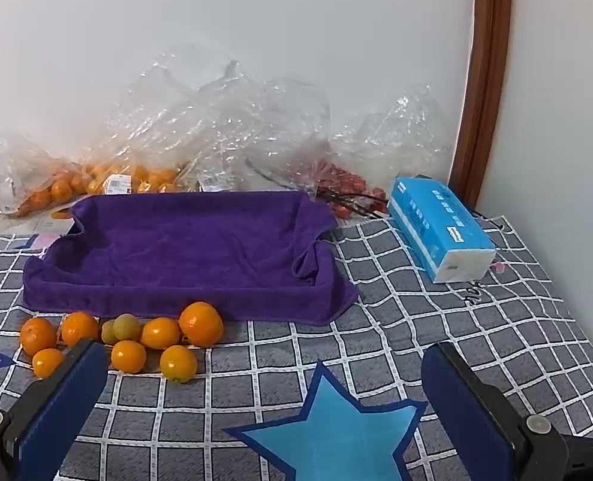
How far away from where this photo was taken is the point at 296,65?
1.896ft

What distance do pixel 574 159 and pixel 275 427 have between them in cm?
53.0

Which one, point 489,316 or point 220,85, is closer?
point 489,316

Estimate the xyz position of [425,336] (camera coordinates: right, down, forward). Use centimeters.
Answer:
(13.3, 9.8, 35.4)

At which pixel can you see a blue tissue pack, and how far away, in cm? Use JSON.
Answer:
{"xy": [441, 230], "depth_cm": 41.6}

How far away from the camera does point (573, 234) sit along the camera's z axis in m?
0.439

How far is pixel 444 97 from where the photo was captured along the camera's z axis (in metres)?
0.638

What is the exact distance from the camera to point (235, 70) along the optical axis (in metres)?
0.568

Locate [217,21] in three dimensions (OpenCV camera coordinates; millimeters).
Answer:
(-122, -357, 517)

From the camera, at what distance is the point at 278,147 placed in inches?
19.73

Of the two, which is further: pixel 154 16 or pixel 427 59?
pixel 427 59

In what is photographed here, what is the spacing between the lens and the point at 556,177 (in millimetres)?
470

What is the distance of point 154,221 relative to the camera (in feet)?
1.641

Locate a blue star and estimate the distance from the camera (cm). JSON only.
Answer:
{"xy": [335, 453], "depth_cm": 25.5}

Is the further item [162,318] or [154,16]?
[154,16]

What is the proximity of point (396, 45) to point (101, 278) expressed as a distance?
594mm

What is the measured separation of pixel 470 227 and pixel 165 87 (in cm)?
46.9

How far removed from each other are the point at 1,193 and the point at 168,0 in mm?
403

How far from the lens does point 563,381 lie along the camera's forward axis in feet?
0.979
